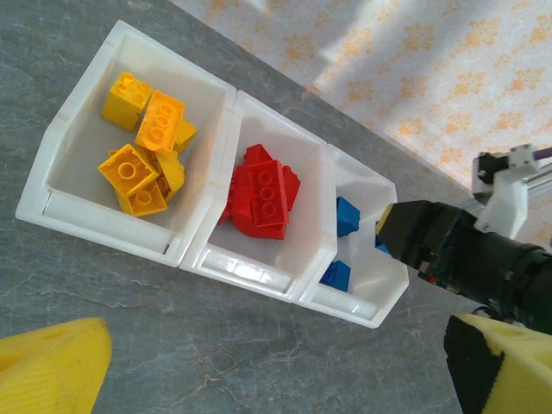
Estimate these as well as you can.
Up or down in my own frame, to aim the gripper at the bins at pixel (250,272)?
Down.

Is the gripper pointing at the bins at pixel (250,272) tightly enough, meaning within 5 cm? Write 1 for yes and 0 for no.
0

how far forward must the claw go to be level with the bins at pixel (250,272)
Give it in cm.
18.0 cm.

